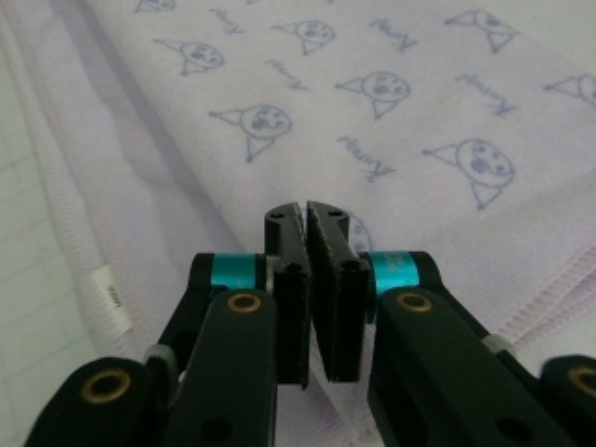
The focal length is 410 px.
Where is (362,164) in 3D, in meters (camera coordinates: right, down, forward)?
(0.026, -0.024, 0.171)

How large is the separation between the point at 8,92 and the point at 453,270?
0.233 metres

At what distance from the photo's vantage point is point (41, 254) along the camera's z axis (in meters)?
0.154

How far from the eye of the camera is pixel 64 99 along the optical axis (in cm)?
19.7

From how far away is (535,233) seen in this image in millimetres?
142

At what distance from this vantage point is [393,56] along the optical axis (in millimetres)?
206

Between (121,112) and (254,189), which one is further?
(121,112)

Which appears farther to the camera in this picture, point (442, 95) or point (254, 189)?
point (442, 95)

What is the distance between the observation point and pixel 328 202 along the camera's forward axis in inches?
6.29

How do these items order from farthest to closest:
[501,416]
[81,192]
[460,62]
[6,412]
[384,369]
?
[460,62], [81,192], [6,412], [384,369], [501,416]

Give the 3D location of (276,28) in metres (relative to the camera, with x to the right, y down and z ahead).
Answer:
(-0.012, -0.106, 0.219)

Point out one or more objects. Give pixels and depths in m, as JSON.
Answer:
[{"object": "towel", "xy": [388, 121], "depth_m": 0.184}, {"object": "small white label", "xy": [108, 300], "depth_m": 0.144}]

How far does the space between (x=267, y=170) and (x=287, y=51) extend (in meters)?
0.080

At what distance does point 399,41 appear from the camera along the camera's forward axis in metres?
0.211

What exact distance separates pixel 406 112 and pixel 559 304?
99mm

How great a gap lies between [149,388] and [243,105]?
154 mm

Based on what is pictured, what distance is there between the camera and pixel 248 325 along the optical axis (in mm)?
65

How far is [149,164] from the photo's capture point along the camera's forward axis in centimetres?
17.4
